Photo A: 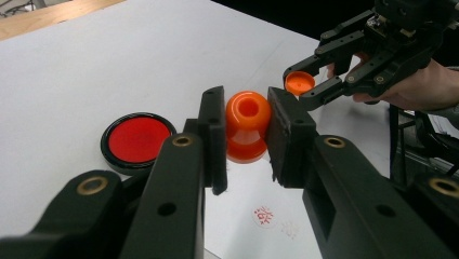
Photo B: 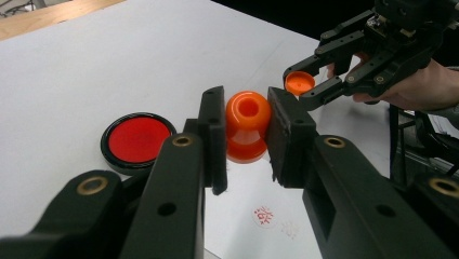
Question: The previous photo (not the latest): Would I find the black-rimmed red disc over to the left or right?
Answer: left

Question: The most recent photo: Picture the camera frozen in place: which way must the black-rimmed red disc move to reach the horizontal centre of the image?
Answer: right

